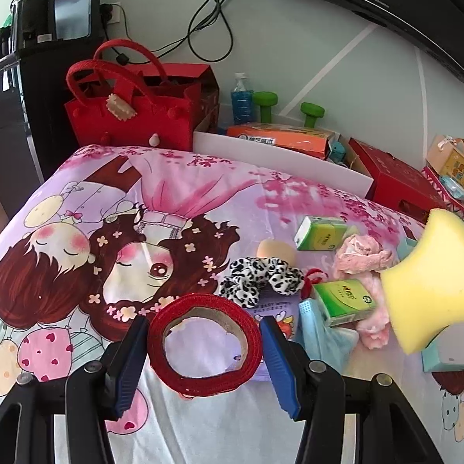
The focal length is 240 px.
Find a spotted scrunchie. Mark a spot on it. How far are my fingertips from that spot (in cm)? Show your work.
Where the fingertips would meet: at (202, 322), depth ≈ 13.1 cm
Spotted scrunchie: at (250, 273), depth ≈ 21.0 cm
Forward = object depth − fingertip depth = 21.0 − 13.1 = 7.9 cm
Right of the fingertips ≈ 4.2 cm
Down from the fingertips ≈ -2.2 cm
Distance = √(forward² + right² + down²) = √(7.9² + 4.2² + (-2.2)²) = 9.2 cm
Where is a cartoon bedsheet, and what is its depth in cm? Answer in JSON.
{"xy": [126, 231], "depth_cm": 29.0}
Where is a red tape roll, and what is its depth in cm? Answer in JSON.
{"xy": [217, 309], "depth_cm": 11.9}
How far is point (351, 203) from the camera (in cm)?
39.2
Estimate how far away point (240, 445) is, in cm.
15.3
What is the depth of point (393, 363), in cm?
19.6
